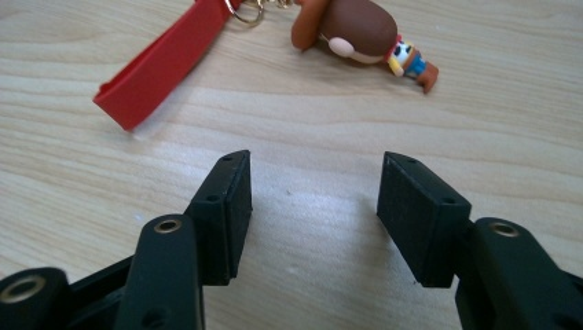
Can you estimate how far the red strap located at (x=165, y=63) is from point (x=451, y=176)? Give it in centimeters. 12.8
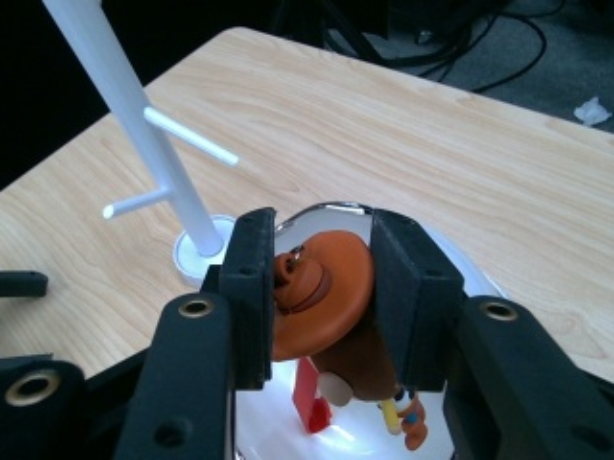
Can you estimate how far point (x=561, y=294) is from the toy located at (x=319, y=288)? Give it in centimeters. 22.0
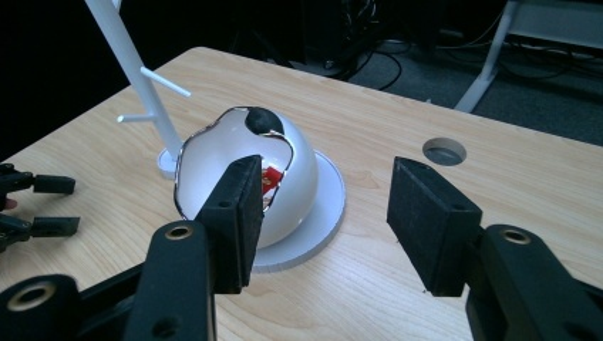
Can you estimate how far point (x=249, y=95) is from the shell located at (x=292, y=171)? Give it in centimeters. 30.2
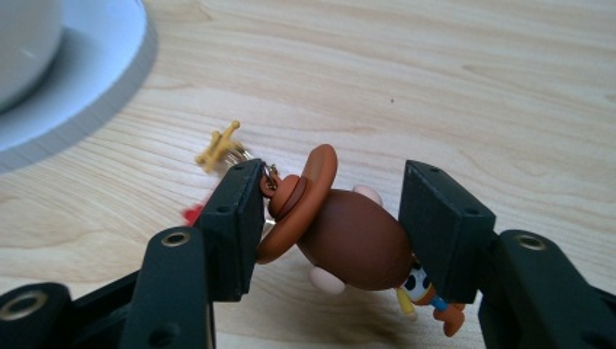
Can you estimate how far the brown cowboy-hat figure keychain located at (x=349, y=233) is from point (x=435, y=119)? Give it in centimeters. 10.9
